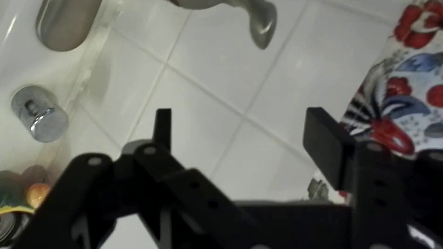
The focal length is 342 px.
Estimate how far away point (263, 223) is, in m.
0.087
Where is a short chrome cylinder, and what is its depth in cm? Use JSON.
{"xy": [40, 113], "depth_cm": 35.8}
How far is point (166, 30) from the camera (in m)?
0.371
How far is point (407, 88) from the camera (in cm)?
15.4
